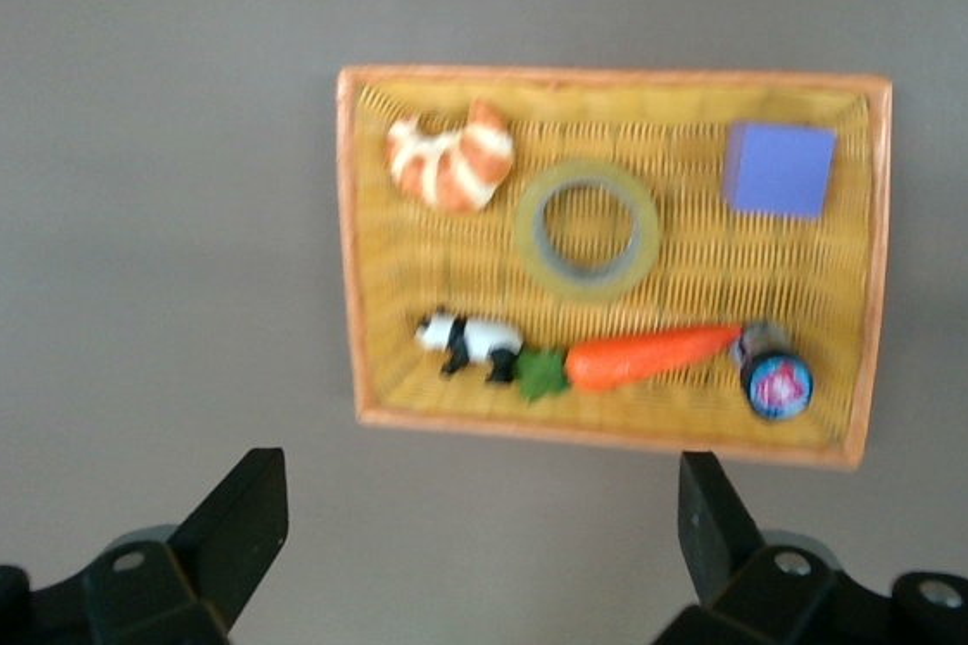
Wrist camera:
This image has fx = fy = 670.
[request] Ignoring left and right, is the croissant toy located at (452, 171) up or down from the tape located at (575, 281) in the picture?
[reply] up
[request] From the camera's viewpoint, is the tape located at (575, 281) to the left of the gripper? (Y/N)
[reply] N
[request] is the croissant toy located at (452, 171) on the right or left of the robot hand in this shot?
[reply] left
